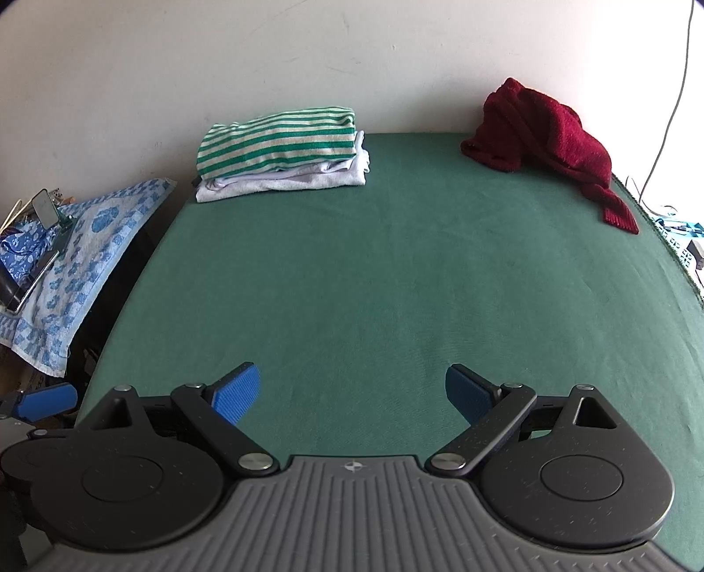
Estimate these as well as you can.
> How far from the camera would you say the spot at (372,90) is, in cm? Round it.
about 51 cm
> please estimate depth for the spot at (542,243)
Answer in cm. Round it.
about 34 cm
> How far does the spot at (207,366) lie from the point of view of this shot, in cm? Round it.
about 27 cm
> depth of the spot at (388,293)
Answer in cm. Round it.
about 31 cm
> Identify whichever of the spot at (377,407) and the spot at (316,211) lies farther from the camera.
the spot at (316,211)
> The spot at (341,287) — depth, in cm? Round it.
about 32 cm
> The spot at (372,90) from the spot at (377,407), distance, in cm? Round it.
about 52 cm
